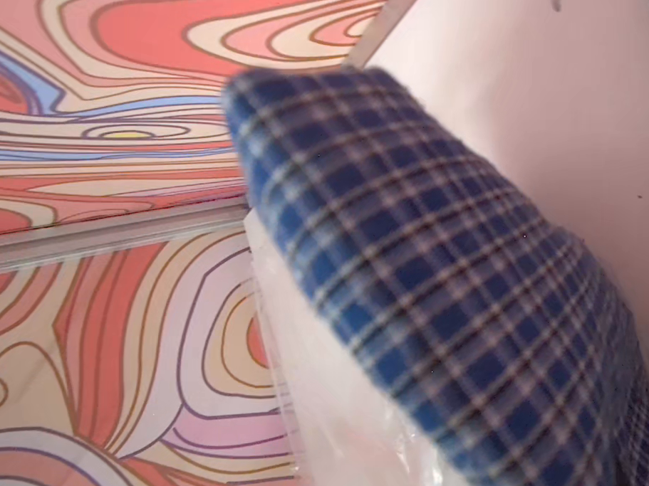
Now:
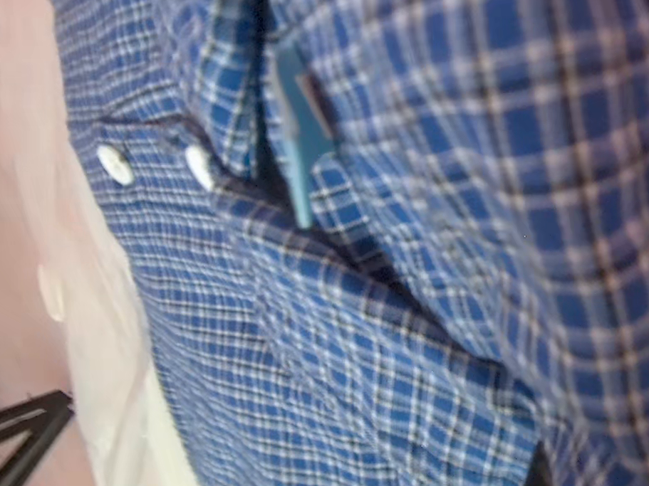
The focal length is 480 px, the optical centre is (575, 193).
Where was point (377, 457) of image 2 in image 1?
out of view
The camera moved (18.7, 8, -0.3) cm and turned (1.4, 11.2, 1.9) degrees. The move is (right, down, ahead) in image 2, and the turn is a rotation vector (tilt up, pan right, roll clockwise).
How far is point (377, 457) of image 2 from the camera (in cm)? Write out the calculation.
Match in image 1: out of view, so can't triangulate
Estimated depth ≈ 12.6 cm
